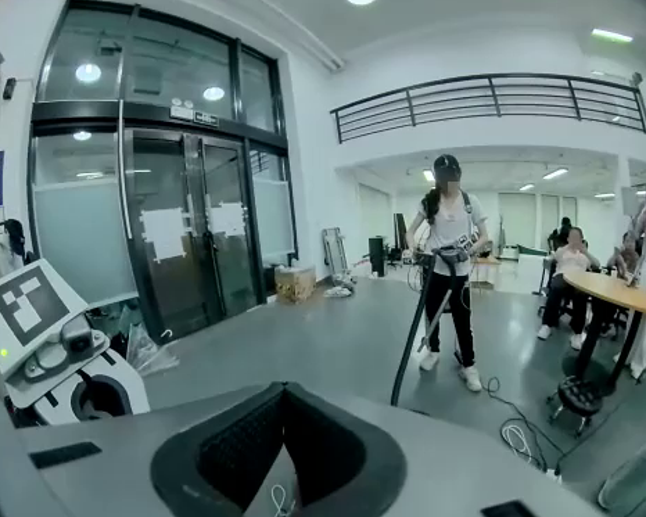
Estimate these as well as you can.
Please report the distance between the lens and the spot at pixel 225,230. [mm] Roughly 2558 mm.
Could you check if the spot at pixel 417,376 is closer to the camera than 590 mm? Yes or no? no
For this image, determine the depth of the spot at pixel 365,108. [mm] I'd say 3894 mm.
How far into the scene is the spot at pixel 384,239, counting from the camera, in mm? 5770 mm, roughly.
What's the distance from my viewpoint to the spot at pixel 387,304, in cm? The depth is 303.4 cm.
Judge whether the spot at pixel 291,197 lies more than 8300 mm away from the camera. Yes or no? no
